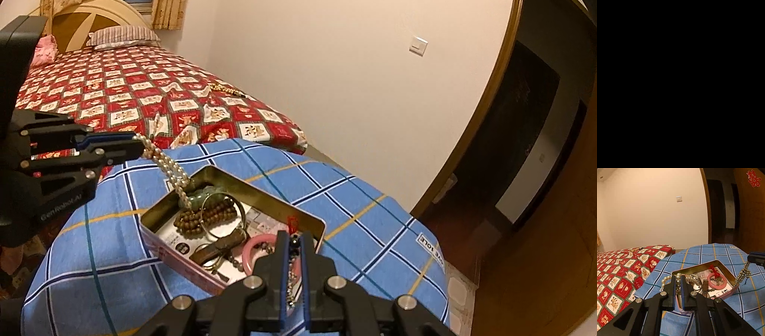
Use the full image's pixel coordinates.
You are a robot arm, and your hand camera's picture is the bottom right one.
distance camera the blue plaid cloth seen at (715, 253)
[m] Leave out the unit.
0.406
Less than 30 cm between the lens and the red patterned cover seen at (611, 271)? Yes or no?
no
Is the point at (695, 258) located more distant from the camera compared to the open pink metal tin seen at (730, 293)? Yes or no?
yes
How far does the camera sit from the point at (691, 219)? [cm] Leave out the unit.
125.2
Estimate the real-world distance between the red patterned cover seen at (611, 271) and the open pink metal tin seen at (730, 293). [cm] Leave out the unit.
66.1
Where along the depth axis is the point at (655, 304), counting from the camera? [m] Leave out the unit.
0.057
